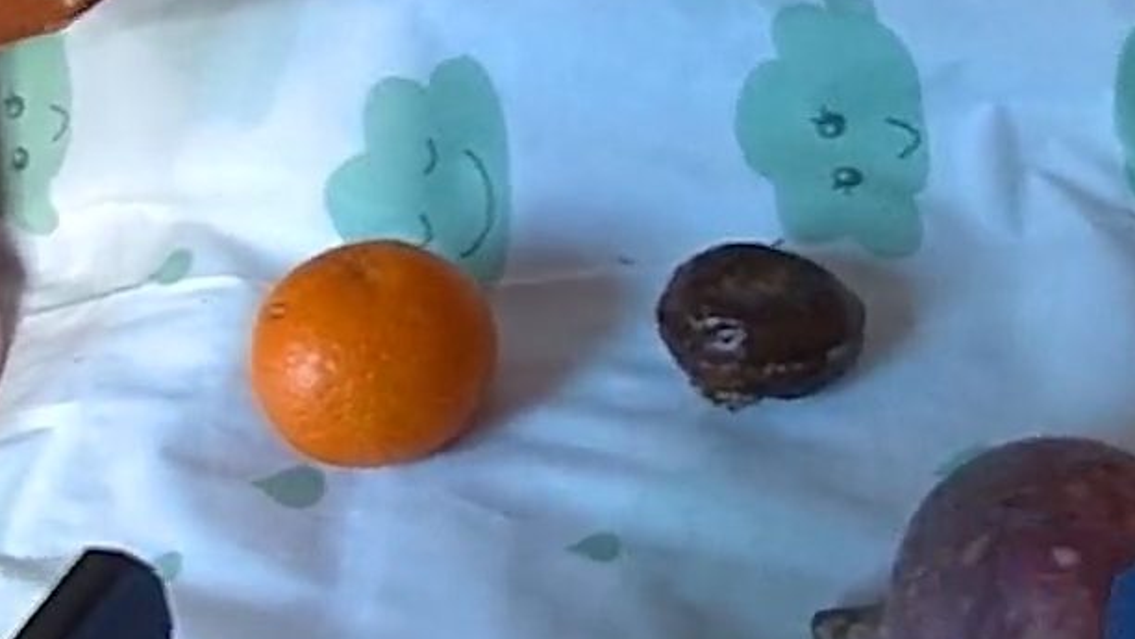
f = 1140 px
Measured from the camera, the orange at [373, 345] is 0.200 metres away.
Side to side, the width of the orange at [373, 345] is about 0.046 metres.
